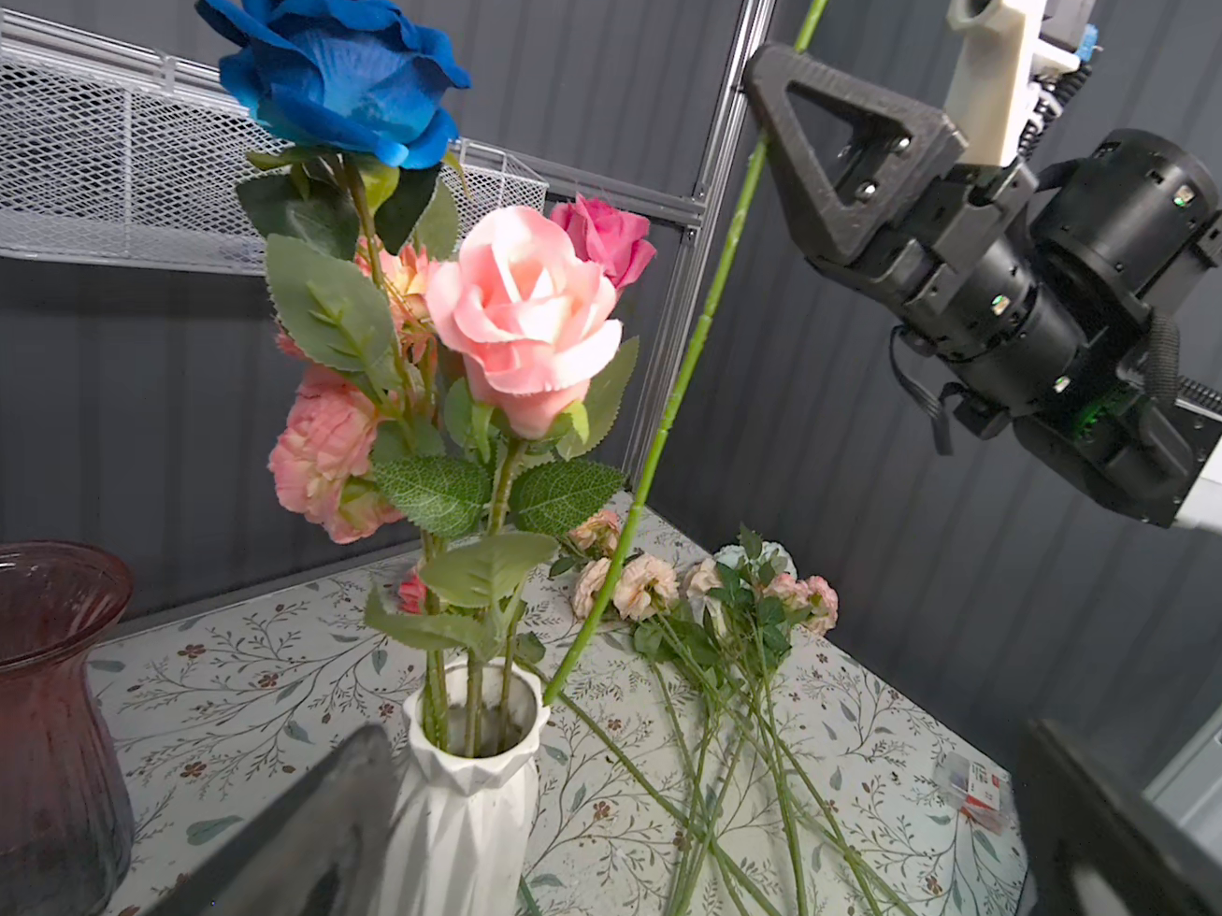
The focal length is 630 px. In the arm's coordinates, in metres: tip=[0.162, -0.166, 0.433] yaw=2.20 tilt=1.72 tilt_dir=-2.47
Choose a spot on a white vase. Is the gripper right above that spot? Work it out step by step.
White vase: at (466, 807)
Spot straight below the gripper: below the picture
Error right in the picture ≈ -0.060 m
Error up in the picture ≈ 0.157 m
Picture right, in the arm's axes = (cos(yaw), sin(yaw)) = (cos(2.20), sin(2.20)) = (-0.589, 0.808)
Picture up, in the arm's axes = (-sin(yaw), cos(yaw)) = (-0.808, -0.589)
Move = error right × picture right + error up × picture up = -0.060 × (-0.589, 0.808) + 0.157 × (-0.808, -0.589) = (-0.092, -0.141) m
Goal = tip + move = (0.162, -0.166) + (-0.092, -0.141) = (0.070, -0.307) m
Length of the move = √((-0.092)² + (-0.141)²) = 0.168 m
Lined up (within 0.02 m)? 0.168 ≥ 0.02, so no
